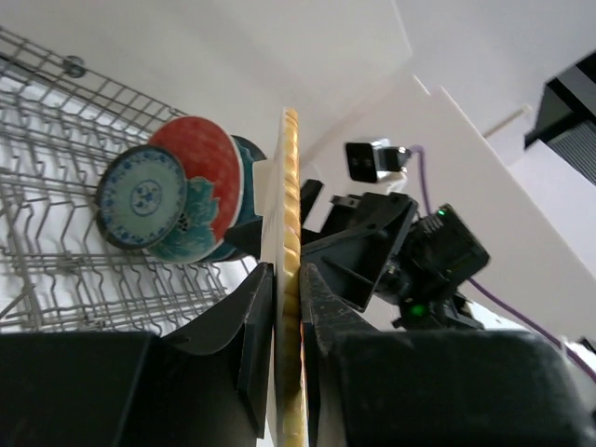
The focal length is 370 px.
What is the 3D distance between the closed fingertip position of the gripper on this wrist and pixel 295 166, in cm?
4.5

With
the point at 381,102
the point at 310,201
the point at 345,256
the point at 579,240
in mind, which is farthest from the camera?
the point at 579,240

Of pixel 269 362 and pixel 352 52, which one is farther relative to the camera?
pixel 352 52

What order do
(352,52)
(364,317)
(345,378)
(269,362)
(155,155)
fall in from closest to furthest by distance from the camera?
(345,378) → (269,362) → (155,155) → (352,52) → (364,317)

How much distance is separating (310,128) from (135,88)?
0.481 m

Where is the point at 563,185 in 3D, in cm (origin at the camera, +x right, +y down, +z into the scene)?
(98.7, -16.0, 135.0)

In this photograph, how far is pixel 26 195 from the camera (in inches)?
17.44

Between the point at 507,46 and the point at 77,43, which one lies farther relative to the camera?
the point at 507,46

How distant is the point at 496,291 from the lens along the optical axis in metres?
0.796

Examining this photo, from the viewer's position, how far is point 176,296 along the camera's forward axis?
1.808ft

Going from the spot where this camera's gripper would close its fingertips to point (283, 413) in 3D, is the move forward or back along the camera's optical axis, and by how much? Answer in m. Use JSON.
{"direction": "back", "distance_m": 0.045}

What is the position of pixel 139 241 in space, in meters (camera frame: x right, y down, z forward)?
(-0.218, 0.018, 0.490)

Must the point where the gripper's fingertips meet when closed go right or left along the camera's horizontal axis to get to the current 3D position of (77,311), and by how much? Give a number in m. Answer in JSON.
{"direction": "left", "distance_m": 0.249}

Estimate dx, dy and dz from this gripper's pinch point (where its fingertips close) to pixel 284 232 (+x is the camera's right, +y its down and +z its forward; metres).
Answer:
(0.000, -0.015, -0.010)

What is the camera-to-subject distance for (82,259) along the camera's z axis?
1.489ft

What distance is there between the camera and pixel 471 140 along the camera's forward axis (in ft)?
2.864

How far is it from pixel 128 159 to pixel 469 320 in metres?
0.487

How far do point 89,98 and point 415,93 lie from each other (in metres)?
0.762

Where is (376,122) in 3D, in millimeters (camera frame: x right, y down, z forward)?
(211, -295, 1010)

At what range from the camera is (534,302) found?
2.492 ft

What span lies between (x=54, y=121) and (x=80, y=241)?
214mm

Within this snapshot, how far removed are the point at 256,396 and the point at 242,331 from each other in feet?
0.069

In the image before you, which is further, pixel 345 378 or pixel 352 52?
pixel 352 52

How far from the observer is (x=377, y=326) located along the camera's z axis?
3.031 ft

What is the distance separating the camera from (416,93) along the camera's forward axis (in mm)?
960

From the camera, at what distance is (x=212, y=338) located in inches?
2.90

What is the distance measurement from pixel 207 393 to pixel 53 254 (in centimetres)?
46.2
